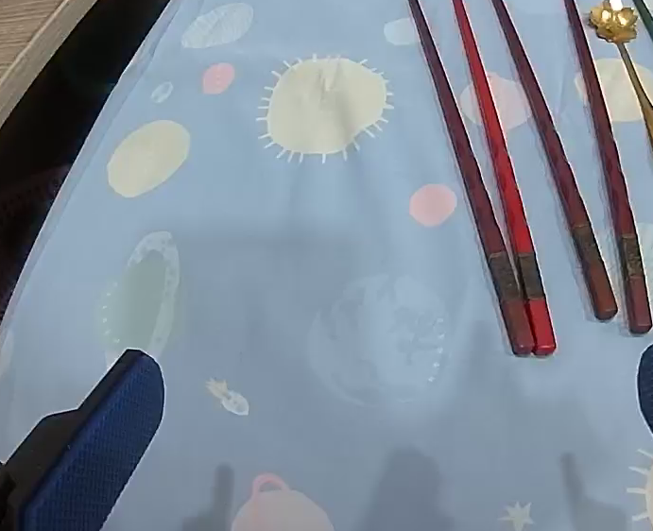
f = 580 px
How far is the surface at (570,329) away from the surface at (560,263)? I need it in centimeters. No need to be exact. That's roughly 3 cm.
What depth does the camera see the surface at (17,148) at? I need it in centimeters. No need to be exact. That's 62 cm.
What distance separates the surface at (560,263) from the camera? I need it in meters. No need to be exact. 0.21 m from the camera.
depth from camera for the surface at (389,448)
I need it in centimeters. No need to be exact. Maybe 19 cm.
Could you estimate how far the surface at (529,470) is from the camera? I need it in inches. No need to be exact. Maybe 7 in.
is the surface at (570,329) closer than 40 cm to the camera yes
